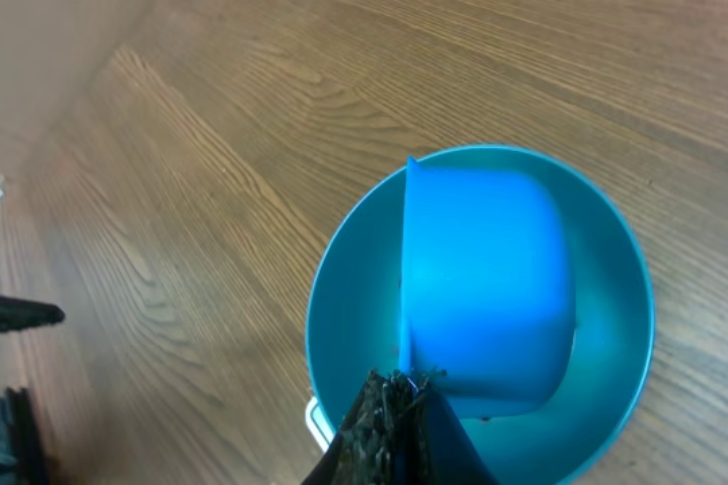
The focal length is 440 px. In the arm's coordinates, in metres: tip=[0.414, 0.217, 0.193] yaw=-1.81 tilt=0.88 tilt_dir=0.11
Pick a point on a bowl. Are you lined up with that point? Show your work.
Bowl: at (561, 435)
Going straight down, the gripper lands at: (528, 410)
Offset right in the image ≈ 0.017 m
Offset up in the image ≈ -0.011 m
Image right, in the arm's axes = (cos(yaw), sin(yaw)) = (cos(-1.81), sin(-1.81)) = (-0.237, -0.972)
Image up, in the arm's axes = (-sin(yaw), cos(yaw)) = (0.972, -0.237)
Move = offset right · image right + offset up · image up = 0.017 · (-0.237, -0.972) + (-0.011) · (0.972, -0.237) = (-0.015, -0.014) m
Target = tip + move = (0.414, 0.217) + (-0.015, -0.014) = (0.399, 0.203) m
Distance to move = √((-0.015)² + (-0.014)²) = 0.021 m
Lined up (within 0.02 m)? 0.021 ≥ 0.02, so no
